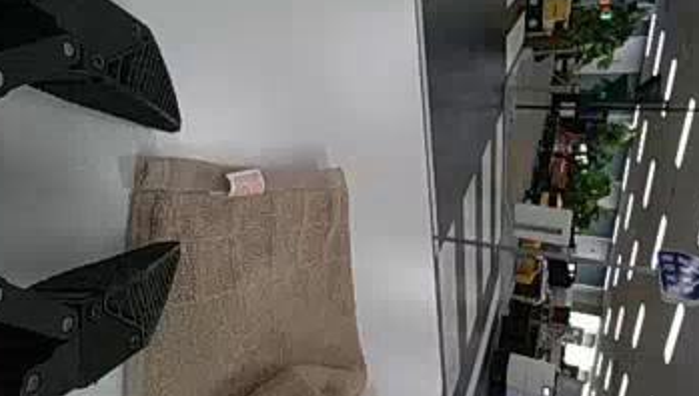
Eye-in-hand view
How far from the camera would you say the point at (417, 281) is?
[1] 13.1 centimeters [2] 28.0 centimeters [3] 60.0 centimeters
3
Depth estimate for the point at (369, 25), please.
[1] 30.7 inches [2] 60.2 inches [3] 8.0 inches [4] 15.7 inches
4
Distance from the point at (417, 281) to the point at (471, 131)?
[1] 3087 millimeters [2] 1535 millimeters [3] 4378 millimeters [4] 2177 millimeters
3
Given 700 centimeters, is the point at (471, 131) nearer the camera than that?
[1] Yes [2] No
1
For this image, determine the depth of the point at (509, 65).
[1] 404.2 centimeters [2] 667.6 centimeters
2
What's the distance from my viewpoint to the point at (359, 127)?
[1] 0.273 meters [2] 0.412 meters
2
